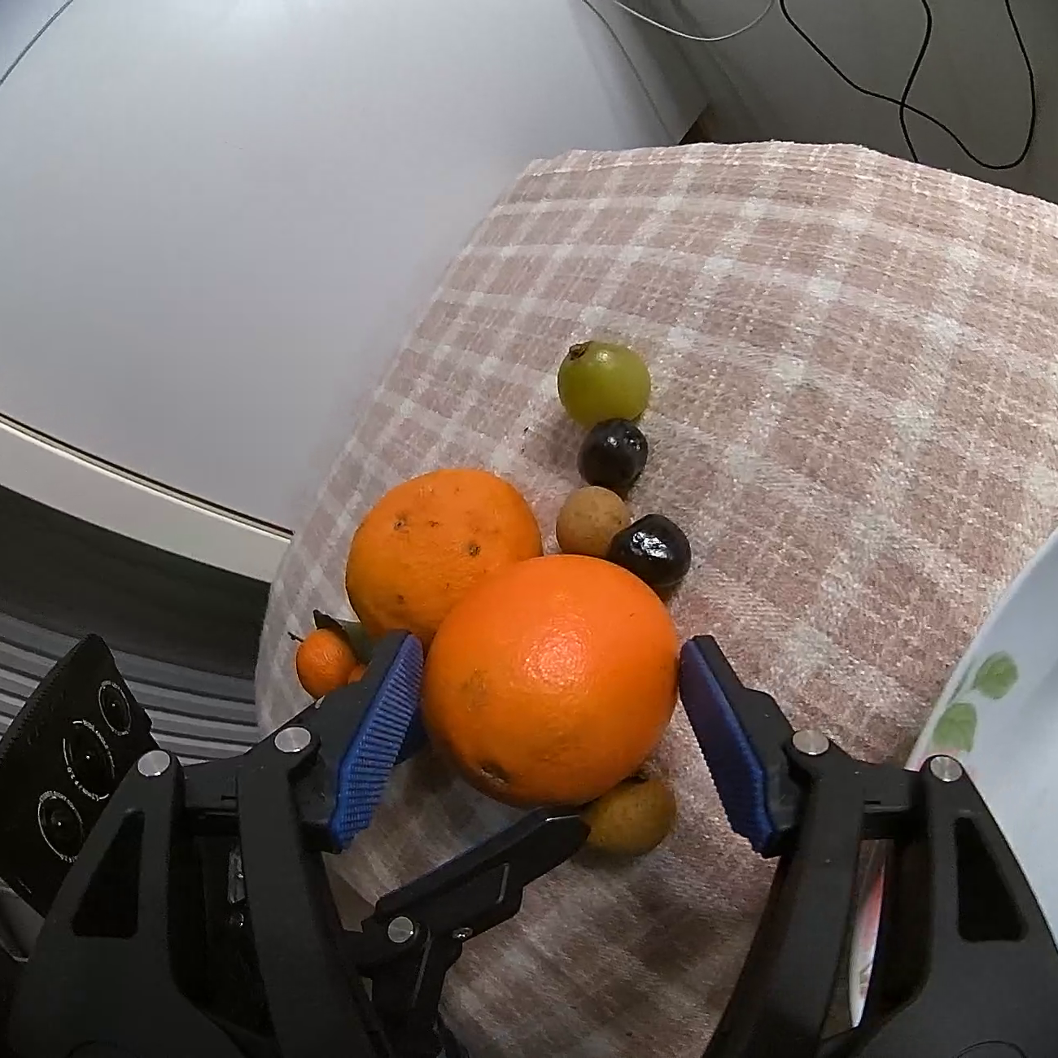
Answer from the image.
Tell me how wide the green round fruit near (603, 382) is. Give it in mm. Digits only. 34
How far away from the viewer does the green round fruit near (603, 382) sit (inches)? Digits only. 6.8
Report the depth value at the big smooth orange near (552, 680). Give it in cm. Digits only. 10.1
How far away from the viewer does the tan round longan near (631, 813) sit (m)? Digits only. 0.116
